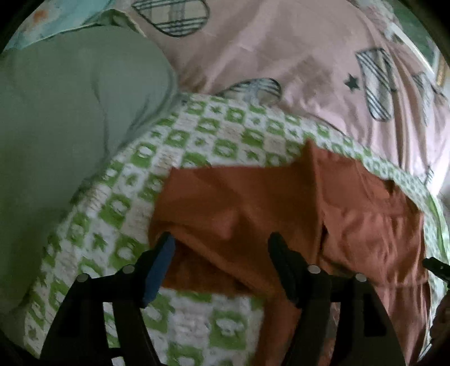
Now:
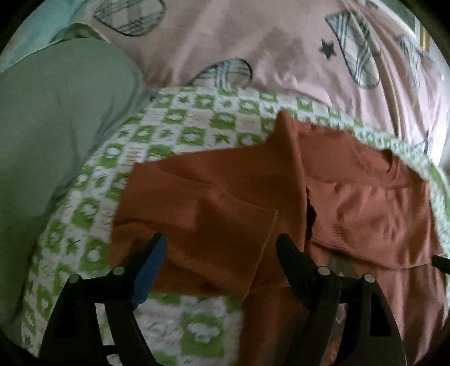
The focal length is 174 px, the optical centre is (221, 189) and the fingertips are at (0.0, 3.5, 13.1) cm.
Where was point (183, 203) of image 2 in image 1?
[218, 213]
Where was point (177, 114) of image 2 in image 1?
[210, 124]
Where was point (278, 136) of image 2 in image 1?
[304, 163]
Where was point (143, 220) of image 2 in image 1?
[180, 224]
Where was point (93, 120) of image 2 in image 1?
[126, 115]
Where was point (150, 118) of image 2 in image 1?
[182, 123]
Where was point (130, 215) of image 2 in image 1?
[166, 218]
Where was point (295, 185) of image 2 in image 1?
[314, 207]
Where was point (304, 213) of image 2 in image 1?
[319, 232]
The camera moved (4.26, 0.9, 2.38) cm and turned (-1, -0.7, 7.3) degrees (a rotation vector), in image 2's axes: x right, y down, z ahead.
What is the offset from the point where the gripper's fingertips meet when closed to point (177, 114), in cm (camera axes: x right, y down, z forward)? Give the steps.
Same point in image 1: (210, 124)
Lens distortion: too large to triangulate
Estimated depth ≈ 26.7 cm
Right of the camera ≈ -7.4 cm
Down from the camera ≈ -12.6 cm
From the fingertips = (right, down, depth) - fingertips = (-7.4, -12.6, 26.7) - (0.0, 3.5, 13.1) = (-7.4, -16.1, 13.6) cm
Between the fingers? no
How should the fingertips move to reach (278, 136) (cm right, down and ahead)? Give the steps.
Same point in image 1: (304, 163)
Lens distortion: too large to triangulate
Estimated depth ≈ 21.2 cm
Right of the camera ≈ 7.4 cm
Down from the camera ≈ -6.9 cm
From the fingertips = (right, down, depth) - fingertips = (7.4, -6.9, 21.2) - (0.0, 3.5, 13.1) = (7.4, -10.4, 8.1) cm
Between the fingers? no
